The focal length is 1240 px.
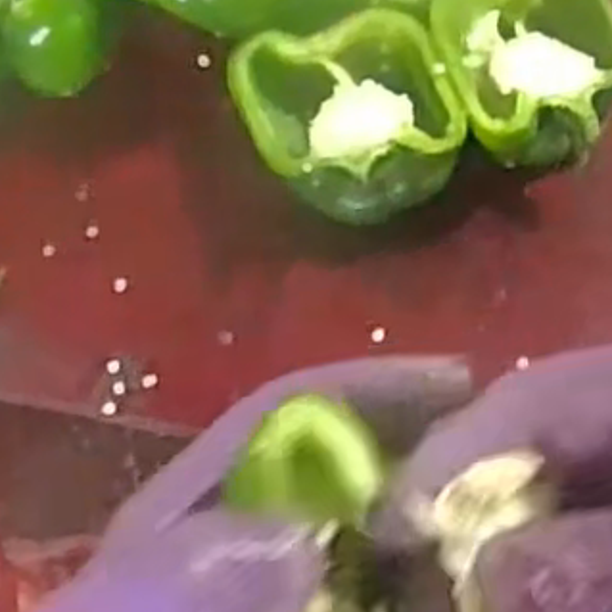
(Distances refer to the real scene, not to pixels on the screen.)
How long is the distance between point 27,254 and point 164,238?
0.048 meters

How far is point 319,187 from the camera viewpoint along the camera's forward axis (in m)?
0.426

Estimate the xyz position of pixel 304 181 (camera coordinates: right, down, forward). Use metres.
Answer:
(0.000, -0.043, 0.426)

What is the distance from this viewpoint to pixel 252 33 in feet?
1.484

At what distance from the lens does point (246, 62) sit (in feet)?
1.475

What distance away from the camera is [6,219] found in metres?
0.459

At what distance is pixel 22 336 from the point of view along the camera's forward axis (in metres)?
0.433

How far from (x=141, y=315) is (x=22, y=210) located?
66mm

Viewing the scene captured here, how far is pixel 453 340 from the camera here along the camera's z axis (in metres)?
0.418

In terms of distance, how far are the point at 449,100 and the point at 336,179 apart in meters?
0.047

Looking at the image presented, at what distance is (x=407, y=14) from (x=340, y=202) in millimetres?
74

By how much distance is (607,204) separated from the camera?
0.439 m

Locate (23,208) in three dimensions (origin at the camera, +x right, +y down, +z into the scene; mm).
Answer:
(-101, -36, 460)

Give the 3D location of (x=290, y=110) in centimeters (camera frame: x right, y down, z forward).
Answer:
(-0.5, -6.8, 43.2)

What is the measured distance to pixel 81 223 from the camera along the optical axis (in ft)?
1.491

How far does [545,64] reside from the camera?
0.432 metres
